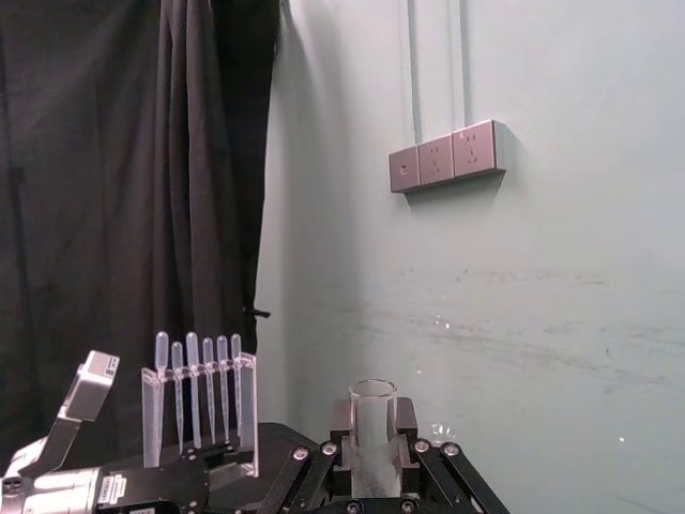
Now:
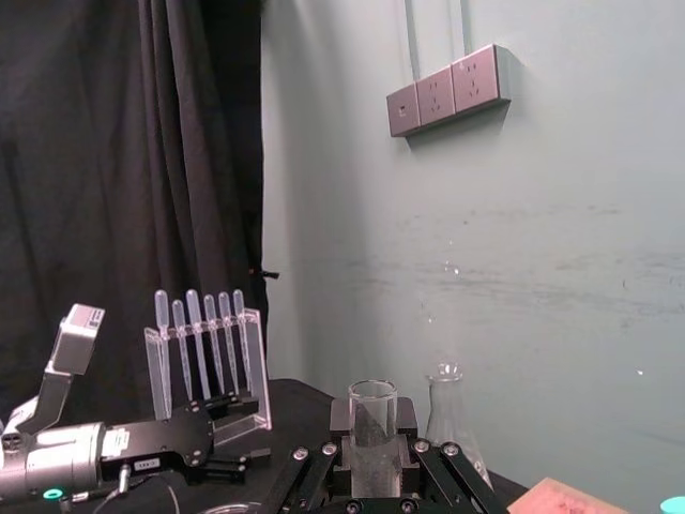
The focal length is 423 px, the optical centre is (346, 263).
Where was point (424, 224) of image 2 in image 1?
[418, 277]
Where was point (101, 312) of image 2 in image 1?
[116, 360]
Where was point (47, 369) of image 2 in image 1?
[59, 415]
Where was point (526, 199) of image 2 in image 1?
[517, 263]
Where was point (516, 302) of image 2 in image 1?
[504, 361]
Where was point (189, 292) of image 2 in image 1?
[190, 335]
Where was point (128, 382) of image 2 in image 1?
[108, 416]
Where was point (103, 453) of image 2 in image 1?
[99, 500]
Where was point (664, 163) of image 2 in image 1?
[645, 242]
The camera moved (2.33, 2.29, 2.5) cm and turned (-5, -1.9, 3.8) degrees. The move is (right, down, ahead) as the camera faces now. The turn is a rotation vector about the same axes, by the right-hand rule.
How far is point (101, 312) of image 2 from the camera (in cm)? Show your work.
Same point in image 1: (116, 360)
Lens distortion: small
Without the rotation = (116, 360) rotated by (5, 1.9, -3.8) degrees = (143, 335)
Parallax in x = 143 - 101 = 42 px
Pixels from centre = 143 - 346 = -203 px
Depth = (focal length × move right - pixels from centre × move ahead) / parallax = (423 × 2.33 - (-203) × 2.5) / 42 = (985.59 - (-507.5)) / 42 = 1493.09 / 42 = 35.5 cm
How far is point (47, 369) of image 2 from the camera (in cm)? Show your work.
Same point in image 1: (59, 415)
Lens distortion: small
Without the rotation = (59, 415) rotated by (5, 1.9, -3.8) degrees = (96, 389)
Parallax in x = 96 - 47 = 49 px
Pixels from centre = 96 - 346 = -250 px
Depth = (focal length × move right - pixels from centre × move ahead) / parallax = (423 × 2.33 - (-250) × 2.5) / 49 = (985.59 - (-625)) / 49 = 1610.59 / 49 = 32.9 cm
